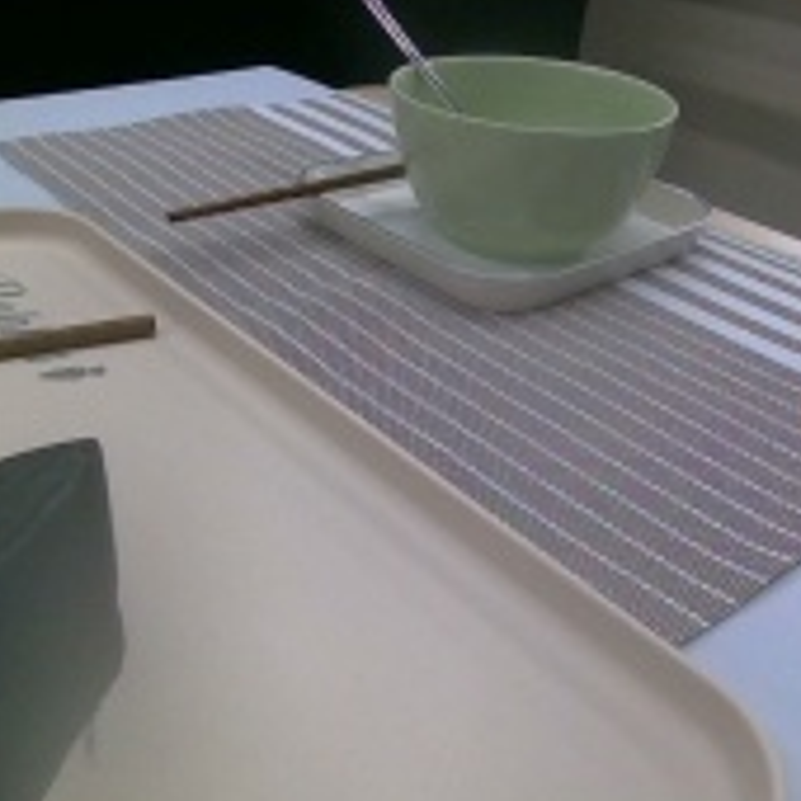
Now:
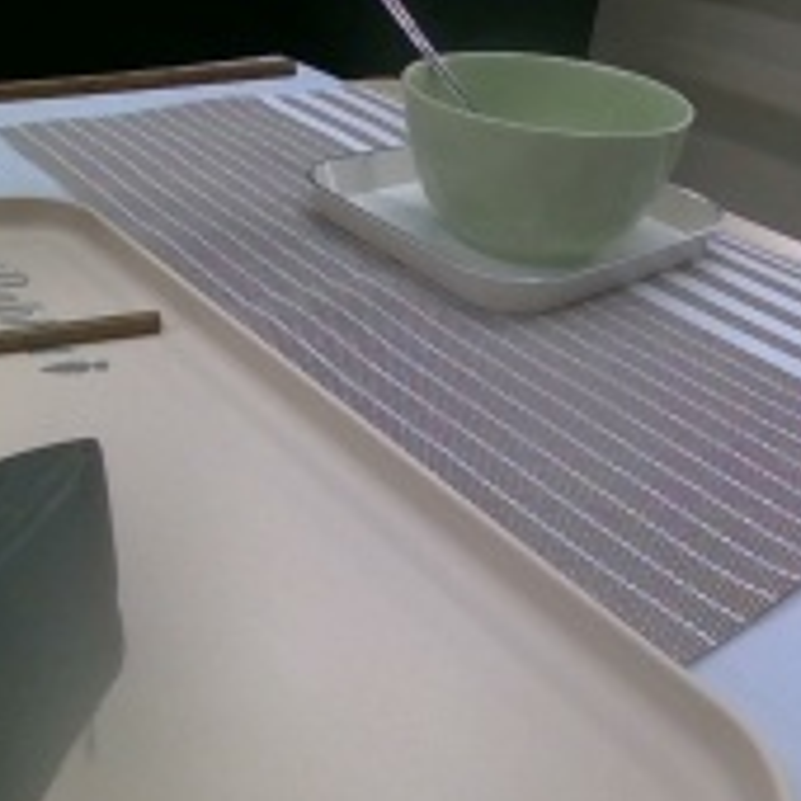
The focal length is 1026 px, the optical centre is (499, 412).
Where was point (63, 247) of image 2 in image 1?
[58, 256]
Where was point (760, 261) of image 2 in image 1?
[750, 255]
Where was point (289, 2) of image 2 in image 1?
[279, 14]
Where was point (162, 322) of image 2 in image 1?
[157, 327]
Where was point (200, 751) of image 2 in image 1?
[201, 739]
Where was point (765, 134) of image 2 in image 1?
[756, 133]
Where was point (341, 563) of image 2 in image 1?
[337, 555]
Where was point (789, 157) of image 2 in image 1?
[780, 156]
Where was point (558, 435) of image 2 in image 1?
[550, 428]
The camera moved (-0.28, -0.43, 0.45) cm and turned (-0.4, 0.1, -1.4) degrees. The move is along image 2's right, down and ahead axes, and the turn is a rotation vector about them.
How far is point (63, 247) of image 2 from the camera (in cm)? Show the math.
In image 1: (58, 256)
Lens distortion: small
With the camera's turn undone = (58, 256) rotated by (0.4, -0.1, 1.4) degrees = (59, 238)
Disparity in y = 238 - 247 = -9 px, too small to triangulate
Depth: about 39.5 cm
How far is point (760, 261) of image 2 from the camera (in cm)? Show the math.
In image 1: (750, 255)
Lens distortion: small
With the camera's turn undone = (750, 255) rotated by (0.4, -0.1, 1.4) degrees = (752, 254)
Disparity in x = 752 - 760 = -8 px, too small to triangulate
Depth: about 46.6 cm
